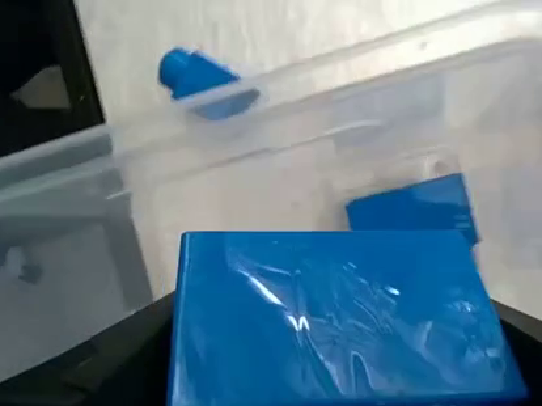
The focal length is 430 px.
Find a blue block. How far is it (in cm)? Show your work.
Position in the image: (338, 325)
Edge pixels: (174, 327), (495, 316)
Apparent span = sqrt((495 - 174)^2 + (327 - 316)^2) = 321 px
Real span ≈ 5.8 cm
Depth = focal length * real span / apparent span = 430 * 5.8 / 321 = 7.8 cm
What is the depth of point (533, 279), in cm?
25.1
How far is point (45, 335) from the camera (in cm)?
34.1
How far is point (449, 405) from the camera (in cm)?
7.0
